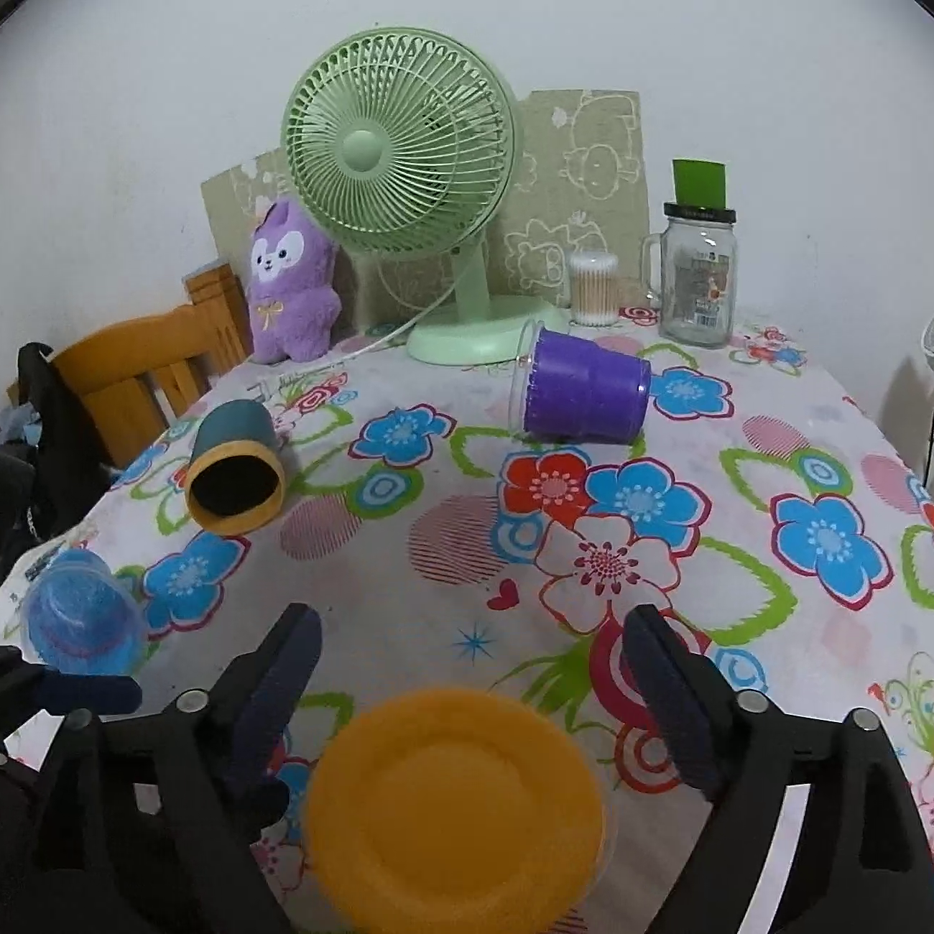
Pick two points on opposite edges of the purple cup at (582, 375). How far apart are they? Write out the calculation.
True size ≈ 6.2 cm
Opposite edges: (572, 439), (589, 340)
Apparent size = √((589 - 572)² + (439 - 340)²) = 100 px
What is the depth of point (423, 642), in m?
0.183
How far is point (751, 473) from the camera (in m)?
0.232
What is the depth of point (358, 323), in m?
0.575
